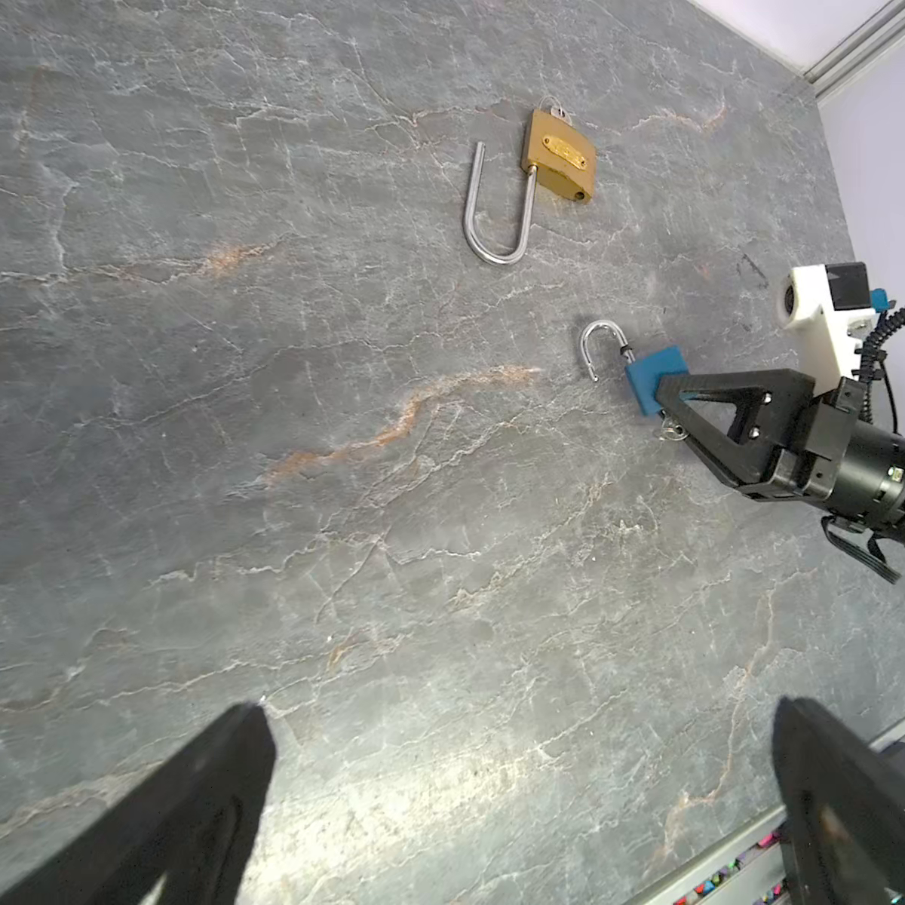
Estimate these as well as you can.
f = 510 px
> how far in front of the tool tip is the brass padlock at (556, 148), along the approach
about 14.0 inches
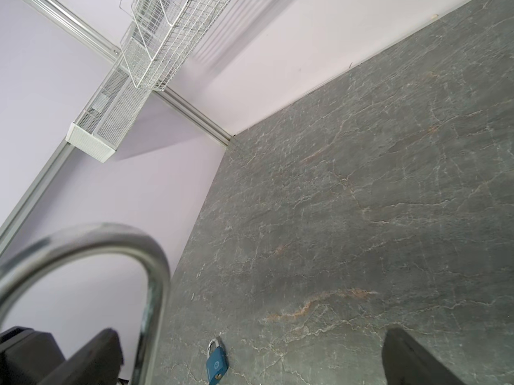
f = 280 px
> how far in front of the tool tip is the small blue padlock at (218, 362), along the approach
about 8.2 inches
